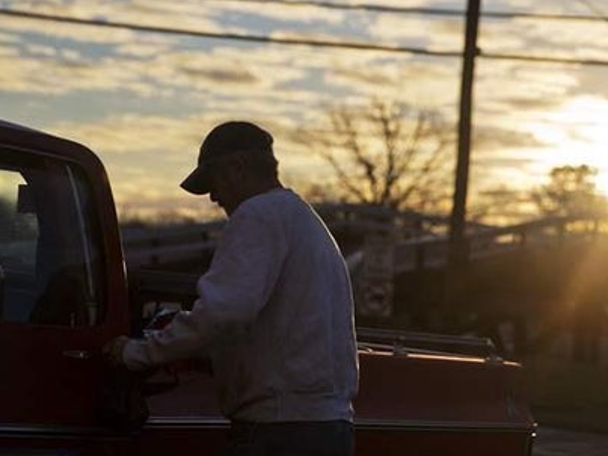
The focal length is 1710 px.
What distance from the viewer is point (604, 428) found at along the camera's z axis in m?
26.7

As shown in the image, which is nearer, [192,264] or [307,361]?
[307,361]

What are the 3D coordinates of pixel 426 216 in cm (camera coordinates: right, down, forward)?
(386, -36, 5399)

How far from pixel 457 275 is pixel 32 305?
25.9 m

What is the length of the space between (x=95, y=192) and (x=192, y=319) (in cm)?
61

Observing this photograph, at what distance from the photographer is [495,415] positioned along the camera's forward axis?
24.2ft

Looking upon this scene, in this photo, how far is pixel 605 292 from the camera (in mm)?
47930

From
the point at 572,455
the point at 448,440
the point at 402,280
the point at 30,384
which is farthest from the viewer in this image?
the point at 402,280

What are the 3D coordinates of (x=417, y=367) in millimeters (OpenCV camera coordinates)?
(456, 562, 6881)

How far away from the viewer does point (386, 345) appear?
313 inches

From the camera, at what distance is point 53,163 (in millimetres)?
5247

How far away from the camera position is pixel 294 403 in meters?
5.19

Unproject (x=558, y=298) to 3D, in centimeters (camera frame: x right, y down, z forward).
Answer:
(732, 202, 4896)

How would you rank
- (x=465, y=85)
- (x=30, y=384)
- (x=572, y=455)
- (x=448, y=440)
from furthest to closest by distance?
(x=465, y=85)
(x=572, y=455)
(x=448, y=440)
(x=30, y=384)

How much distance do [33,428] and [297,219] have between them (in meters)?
1.01

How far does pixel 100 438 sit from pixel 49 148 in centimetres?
89

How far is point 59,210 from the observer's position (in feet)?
17.3

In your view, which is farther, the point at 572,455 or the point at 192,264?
the point at 192,264

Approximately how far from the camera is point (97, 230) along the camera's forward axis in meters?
5.27

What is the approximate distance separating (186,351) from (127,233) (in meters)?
42.5

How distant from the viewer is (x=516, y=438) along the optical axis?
7513 millimetres

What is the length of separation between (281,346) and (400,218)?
50107 millimetres
